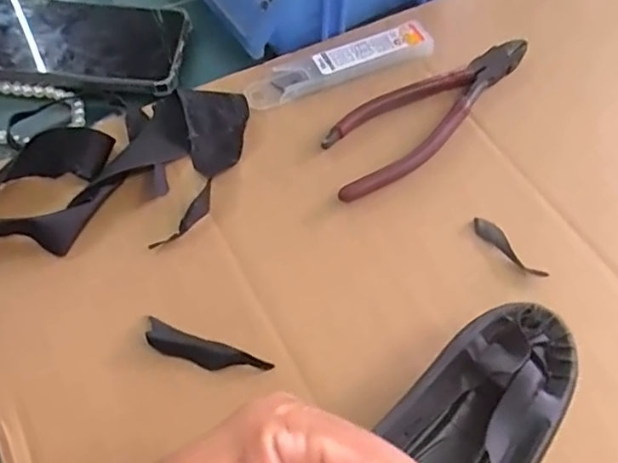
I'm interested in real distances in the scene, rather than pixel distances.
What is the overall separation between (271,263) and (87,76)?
0.18m

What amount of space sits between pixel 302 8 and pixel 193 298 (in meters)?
0.20

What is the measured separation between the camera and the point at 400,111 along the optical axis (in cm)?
36.4

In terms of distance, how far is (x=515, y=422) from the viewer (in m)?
0.23

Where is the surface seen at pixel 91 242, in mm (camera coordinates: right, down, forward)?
(-114, 6, 312)

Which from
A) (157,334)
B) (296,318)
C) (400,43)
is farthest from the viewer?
(400,43)

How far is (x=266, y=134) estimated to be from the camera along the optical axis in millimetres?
353

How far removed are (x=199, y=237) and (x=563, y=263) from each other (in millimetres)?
189

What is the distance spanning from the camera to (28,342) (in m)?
0.29

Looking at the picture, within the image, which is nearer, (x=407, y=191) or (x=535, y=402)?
(x=535, y=402)

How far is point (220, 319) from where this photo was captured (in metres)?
0.30

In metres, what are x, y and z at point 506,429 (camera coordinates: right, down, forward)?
(0.074, 0.074, 0.224)

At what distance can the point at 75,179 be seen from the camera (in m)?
0.33

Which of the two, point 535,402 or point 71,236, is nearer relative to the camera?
point 535,402

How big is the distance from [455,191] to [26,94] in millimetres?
275

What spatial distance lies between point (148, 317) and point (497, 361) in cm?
16.2

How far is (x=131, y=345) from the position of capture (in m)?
0.29

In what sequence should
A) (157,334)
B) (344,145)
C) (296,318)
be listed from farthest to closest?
(344,145)
(296,318)
(157,334)

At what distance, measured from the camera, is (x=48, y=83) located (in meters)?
0.38

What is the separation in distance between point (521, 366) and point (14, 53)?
35.4cm

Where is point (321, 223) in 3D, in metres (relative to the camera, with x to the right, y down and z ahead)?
(0.007, -0.004, 0.325)

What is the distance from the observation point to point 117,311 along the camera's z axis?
0.29 meters

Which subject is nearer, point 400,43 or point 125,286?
point 125,286
